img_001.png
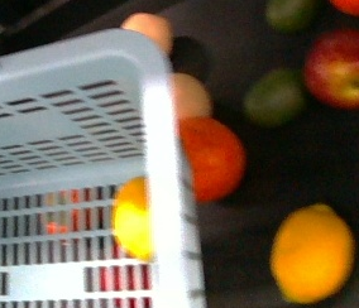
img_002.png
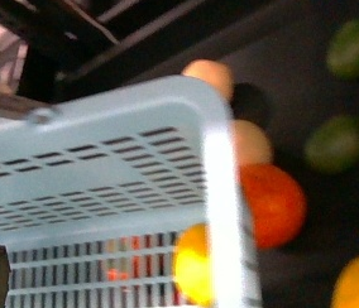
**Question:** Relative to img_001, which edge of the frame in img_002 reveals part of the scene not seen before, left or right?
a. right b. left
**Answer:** b

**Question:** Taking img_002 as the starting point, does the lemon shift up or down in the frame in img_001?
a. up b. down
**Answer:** a

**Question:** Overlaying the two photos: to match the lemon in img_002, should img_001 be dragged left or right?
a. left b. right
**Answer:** b

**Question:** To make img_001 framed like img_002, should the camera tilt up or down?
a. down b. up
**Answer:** b

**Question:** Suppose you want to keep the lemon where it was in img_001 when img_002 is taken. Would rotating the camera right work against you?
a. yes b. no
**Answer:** b

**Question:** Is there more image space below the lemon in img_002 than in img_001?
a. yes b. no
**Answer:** b

